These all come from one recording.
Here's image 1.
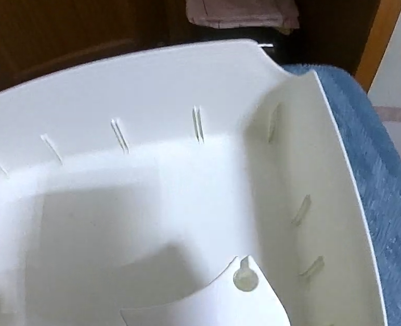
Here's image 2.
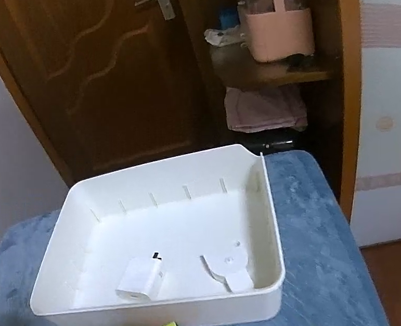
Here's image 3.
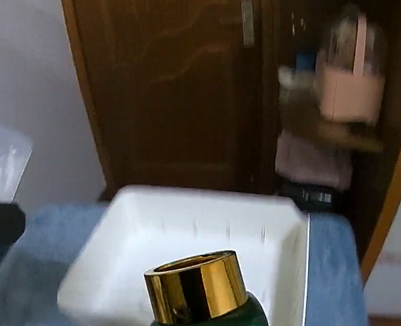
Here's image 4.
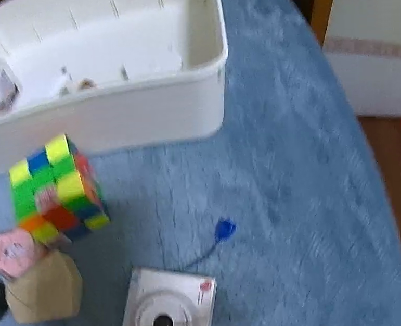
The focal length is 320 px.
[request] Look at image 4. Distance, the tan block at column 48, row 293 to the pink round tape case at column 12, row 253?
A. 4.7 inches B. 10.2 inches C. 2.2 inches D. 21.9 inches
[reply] C
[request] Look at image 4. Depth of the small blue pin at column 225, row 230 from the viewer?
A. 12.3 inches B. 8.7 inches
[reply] B
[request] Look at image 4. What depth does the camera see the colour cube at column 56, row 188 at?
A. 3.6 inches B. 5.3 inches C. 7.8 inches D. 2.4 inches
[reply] C
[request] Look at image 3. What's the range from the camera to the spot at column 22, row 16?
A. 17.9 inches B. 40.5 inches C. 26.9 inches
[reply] B
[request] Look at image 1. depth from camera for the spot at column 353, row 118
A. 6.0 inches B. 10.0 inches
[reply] B
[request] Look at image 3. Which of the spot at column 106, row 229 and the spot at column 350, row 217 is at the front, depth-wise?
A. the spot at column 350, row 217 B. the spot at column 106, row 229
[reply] B
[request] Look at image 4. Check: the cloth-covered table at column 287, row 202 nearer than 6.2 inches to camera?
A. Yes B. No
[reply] B
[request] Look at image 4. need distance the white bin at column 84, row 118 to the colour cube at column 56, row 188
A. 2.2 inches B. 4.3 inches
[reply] A
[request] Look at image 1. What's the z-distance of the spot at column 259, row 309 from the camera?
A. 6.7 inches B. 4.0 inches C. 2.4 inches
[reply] B
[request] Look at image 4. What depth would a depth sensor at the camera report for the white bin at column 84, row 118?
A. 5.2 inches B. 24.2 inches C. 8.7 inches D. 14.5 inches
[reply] C
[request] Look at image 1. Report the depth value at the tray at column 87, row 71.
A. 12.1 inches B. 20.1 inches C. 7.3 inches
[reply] C
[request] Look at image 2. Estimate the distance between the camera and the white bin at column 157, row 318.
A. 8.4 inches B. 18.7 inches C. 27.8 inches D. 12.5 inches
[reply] D
